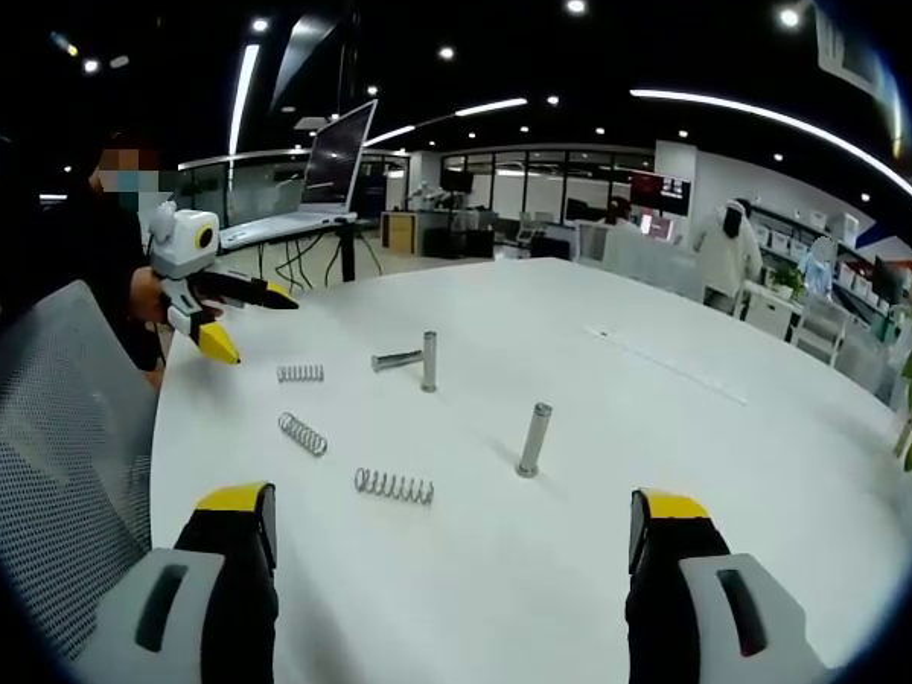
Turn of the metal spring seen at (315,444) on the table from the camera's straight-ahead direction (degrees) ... 61 deg
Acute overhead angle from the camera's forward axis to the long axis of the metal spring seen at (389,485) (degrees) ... 84 deg
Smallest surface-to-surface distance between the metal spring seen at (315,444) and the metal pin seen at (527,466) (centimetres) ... 14.4 cm
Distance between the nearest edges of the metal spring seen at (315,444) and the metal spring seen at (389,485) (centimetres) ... 3.8 cm
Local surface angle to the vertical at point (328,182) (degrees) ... 13 deg
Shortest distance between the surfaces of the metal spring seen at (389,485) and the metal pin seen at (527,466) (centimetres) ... 6.4 cm
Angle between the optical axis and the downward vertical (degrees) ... 66 deg
